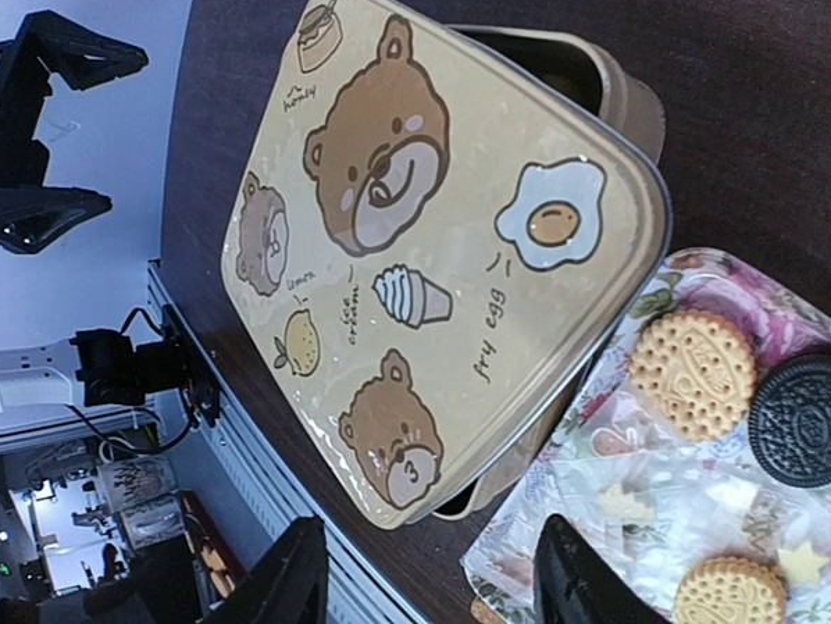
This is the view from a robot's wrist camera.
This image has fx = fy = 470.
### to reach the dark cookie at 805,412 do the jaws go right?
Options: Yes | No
Yes

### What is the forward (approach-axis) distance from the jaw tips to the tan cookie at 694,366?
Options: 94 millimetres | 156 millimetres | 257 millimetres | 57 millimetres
57 millimetres

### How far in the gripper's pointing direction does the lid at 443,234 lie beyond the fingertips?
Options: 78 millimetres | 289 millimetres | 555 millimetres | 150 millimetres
78 millimetres

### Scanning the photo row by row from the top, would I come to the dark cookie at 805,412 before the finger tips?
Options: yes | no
yes

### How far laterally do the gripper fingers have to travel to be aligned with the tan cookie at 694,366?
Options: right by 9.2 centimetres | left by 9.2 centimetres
right by 9.2 centimetres

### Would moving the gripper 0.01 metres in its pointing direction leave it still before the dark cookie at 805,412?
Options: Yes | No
Yes

